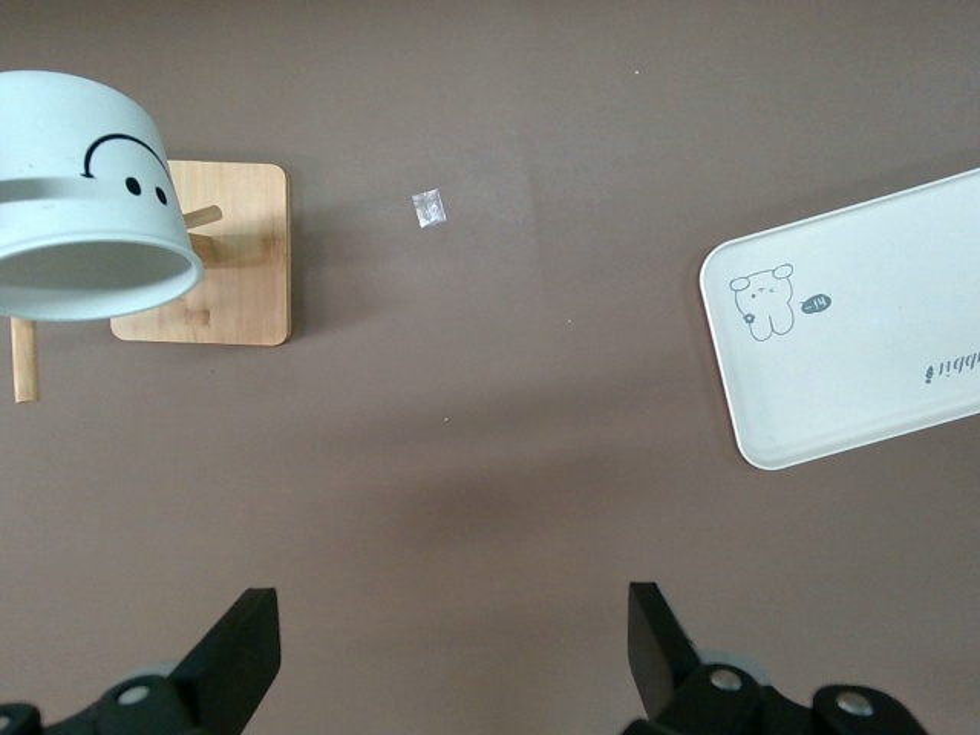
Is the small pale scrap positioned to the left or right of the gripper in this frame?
left
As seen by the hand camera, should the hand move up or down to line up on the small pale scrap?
up
